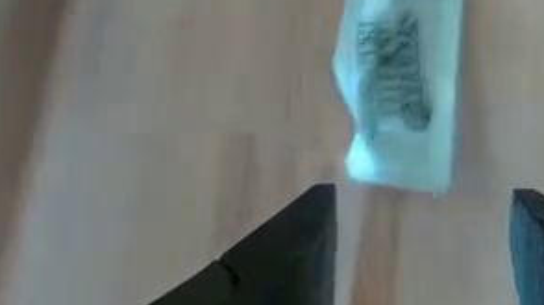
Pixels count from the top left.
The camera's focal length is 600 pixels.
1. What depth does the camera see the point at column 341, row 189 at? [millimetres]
174
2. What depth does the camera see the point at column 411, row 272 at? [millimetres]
171
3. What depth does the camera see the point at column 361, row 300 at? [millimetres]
171
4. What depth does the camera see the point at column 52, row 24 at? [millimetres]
186
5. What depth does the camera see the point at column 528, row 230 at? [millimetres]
96
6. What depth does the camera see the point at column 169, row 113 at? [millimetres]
181
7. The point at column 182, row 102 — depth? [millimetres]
181
